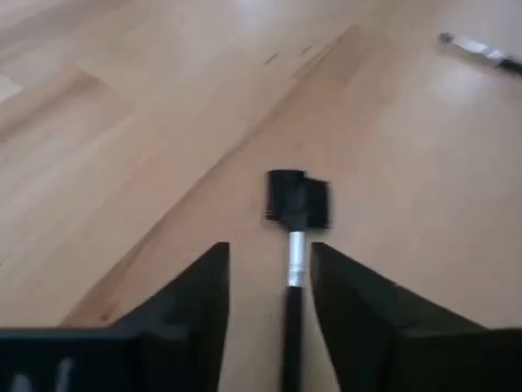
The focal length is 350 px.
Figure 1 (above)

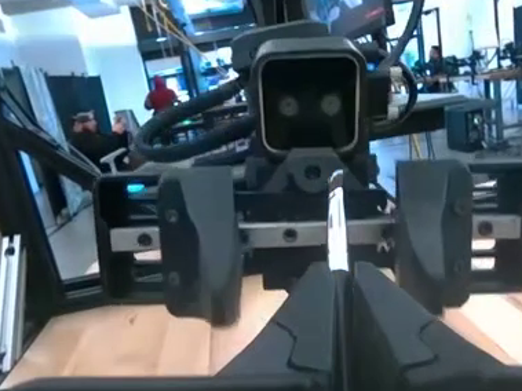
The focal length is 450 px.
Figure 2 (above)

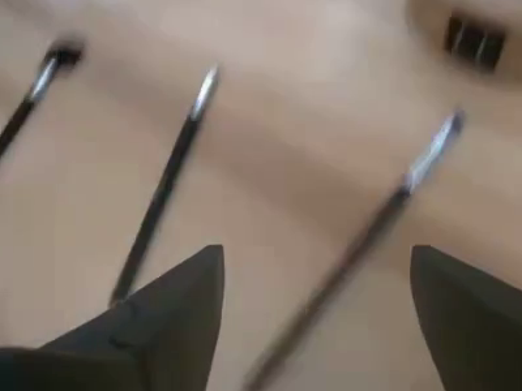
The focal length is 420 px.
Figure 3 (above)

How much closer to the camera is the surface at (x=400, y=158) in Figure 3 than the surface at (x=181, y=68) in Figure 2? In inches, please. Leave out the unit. 170.6
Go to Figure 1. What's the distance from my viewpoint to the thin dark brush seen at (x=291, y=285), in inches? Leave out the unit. 4.7
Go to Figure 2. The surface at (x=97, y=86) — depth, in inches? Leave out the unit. 180.7
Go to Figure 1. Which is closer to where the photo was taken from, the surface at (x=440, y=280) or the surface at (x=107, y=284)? surface at (x=107, y=284)
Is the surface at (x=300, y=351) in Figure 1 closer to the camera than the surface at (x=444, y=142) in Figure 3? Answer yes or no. yes
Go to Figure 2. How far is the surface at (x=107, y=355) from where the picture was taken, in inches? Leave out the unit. 17.0
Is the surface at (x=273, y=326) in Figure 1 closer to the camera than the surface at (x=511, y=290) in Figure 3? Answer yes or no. no
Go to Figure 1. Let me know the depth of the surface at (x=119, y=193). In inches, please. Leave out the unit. 5.1
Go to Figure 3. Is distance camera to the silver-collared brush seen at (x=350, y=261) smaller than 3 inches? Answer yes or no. no
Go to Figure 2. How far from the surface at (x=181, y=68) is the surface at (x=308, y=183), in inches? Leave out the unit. 180.2
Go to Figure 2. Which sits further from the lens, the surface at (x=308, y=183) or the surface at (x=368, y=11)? surface at (x=368, y=11)
